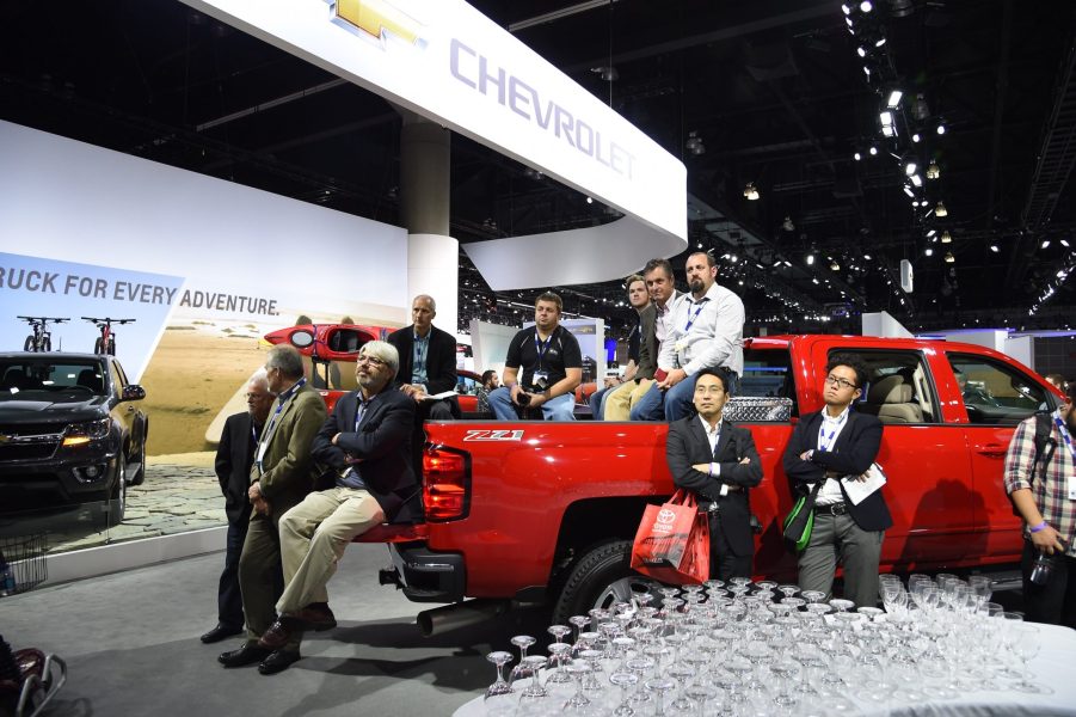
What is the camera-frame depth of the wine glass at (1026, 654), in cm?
191.5
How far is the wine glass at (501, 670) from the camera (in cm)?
152.2
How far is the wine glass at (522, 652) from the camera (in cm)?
165.6
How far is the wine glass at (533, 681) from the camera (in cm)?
150.3
